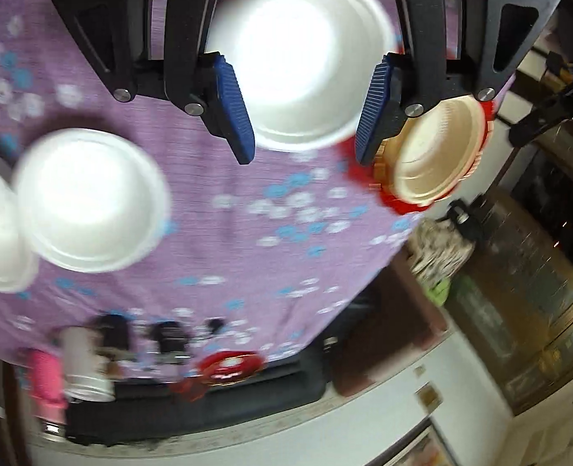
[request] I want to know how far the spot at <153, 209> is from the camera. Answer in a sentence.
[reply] The camera sees the spot at <153, 209> at a depth of 7.1 in.
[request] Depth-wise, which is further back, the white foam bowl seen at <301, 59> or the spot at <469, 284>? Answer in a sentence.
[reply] Comparing the spot at <469, 284> and the white foam bowl seen at <301, 59>, the more distant object is the spot at <469, 284>.
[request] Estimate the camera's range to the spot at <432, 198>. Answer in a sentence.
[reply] By my estimate, the spot at <432, 198> is 11.0 in from the camera.
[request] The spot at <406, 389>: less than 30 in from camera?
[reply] No
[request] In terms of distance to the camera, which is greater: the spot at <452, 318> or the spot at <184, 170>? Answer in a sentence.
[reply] Ranking the spot at <452, 318> and the spot at <184, 170> by depth, the farther comes out as the spot at <452, 318>.
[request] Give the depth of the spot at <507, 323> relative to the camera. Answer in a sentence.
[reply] The estimated depth of the spot at <507, 323> from the camera is 78.1 in.
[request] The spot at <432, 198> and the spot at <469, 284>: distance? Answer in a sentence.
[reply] A straight line from the spot at <432, 198> to the spot at <469, 284> would be 122.8 in long.
